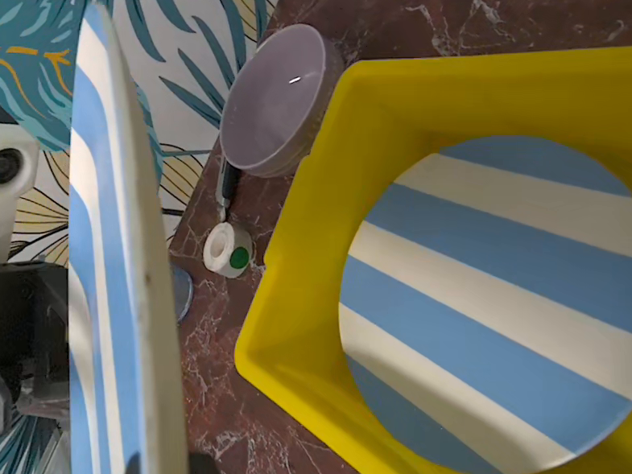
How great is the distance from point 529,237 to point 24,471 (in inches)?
30.09

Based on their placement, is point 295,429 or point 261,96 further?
point 261,96

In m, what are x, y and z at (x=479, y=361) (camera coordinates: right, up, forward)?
(0.091, -0.068, 0.380)

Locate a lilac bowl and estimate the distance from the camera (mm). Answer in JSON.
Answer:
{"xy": [271, 105], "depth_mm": 633}

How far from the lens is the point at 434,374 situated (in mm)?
395

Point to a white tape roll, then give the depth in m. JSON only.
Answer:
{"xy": [229, 252], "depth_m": 0.599}

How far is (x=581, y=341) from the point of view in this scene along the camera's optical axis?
347mm

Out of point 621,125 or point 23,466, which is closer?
point 621,125

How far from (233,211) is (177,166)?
0.599 ft

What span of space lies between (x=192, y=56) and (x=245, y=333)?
1.550 ft

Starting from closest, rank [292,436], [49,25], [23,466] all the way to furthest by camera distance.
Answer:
[292,436], [49,25], [23,466]

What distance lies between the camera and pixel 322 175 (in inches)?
17.40

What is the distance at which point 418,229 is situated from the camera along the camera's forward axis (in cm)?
43.6

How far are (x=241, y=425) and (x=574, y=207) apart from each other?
0.34 meters

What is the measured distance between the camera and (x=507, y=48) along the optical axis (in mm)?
480

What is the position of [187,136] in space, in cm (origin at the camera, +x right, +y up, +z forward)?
(-19.5, 14.2, 79.3)

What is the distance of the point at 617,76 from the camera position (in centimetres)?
31.8

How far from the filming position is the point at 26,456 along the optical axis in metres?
0.77

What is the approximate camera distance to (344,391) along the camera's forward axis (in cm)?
45.5
